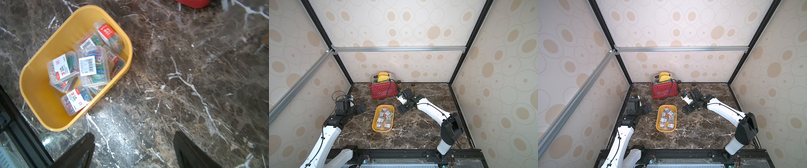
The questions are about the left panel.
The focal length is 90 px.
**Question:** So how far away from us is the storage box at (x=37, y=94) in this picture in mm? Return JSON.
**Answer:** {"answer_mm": 219}

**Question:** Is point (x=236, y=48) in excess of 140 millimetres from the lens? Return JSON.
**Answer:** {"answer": true}

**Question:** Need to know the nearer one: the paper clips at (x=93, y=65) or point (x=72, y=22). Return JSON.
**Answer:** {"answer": "paper clips at (x=93, y=65)"}

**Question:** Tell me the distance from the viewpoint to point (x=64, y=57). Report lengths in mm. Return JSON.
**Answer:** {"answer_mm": 213}

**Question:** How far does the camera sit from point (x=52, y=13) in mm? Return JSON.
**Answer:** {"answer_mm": 284}

